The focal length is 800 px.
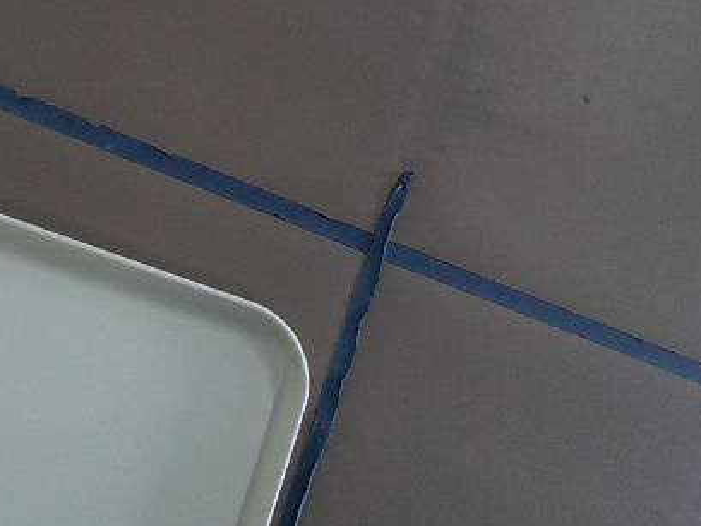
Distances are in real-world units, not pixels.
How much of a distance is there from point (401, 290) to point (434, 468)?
0.080 meters

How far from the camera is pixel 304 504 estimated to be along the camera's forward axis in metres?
0.334

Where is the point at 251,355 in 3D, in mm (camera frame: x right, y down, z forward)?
(-42, 39, 335)

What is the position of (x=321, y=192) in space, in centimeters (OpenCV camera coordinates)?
(-1.3, -3.2, 35.8)

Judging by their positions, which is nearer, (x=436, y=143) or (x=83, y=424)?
(x=83, y=424)

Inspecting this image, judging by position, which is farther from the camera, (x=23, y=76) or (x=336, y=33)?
(x=336, y=33)

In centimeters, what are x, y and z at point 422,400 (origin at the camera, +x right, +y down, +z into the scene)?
(3.2, 6.1, 35.7)

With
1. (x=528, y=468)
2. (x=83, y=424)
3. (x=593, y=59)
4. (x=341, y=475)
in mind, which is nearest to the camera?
(x=83, y=424)

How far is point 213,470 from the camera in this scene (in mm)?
323

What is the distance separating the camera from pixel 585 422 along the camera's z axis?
1.241 ft

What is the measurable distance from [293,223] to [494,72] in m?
0.127

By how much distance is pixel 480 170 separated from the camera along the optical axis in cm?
38.3

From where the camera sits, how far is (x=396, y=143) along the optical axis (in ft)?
1.221

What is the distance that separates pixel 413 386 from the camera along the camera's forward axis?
35.7cm

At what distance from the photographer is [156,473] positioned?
1.040ft

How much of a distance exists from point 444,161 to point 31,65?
18.8cm

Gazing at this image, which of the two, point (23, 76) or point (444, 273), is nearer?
point (23, 76)

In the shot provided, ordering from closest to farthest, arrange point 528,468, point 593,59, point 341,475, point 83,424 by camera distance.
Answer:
point 83,424 < point 341,475 < point 528,468 < point 593,59

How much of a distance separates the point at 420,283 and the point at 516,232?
0.055 metres

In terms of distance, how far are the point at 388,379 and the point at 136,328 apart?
0.367ft

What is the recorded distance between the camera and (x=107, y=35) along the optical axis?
1.119 feet

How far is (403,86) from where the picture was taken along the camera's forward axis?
1.240 feet

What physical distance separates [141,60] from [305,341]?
5.59 inches
